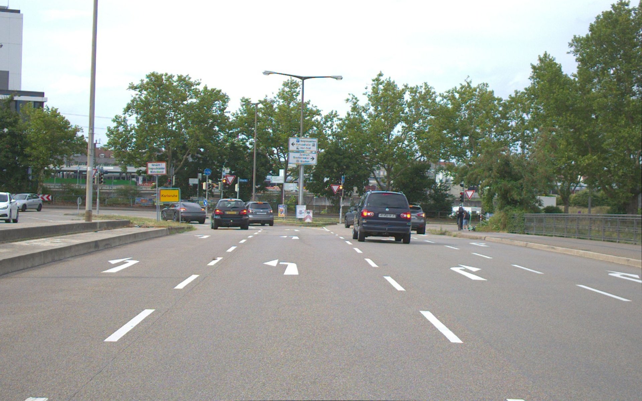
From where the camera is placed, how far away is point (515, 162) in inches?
2640

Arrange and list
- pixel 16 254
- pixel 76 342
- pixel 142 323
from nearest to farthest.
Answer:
pixel 76 342, pixel 142 323, pixel 16 254

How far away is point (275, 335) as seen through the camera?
11502 millimetres

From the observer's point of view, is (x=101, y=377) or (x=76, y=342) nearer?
(x=101, y=377)

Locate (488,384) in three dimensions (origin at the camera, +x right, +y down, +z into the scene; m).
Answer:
(1.33, 1.47, 9.00)

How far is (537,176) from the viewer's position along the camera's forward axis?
215ft

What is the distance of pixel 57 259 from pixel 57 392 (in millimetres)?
14610

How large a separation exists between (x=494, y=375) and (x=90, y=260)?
14.6 meters

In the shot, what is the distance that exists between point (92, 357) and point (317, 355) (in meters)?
1.98

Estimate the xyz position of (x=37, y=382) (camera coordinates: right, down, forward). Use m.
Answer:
(-2.12, 1.39, 8.62)

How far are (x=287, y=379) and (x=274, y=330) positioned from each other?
9.69 ft

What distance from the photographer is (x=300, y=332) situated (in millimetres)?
11817

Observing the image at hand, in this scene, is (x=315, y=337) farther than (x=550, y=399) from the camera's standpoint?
Yes

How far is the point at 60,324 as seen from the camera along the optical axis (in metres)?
12.3

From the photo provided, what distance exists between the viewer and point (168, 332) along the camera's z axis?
38.4 feet

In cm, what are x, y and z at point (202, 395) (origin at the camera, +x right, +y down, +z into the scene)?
(-83, 141, 816)

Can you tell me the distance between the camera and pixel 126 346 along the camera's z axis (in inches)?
420

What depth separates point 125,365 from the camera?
9593 mm

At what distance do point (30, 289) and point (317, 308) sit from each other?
4520 mm

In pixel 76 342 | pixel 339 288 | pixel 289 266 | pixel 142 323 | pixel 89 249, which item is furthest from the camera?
pixel 89 249

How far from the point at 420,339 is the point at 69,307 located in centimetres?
476

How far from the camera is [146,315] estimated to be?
13249 mm

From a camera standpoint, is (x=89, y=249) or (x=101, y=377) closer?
(x=101, y=377)
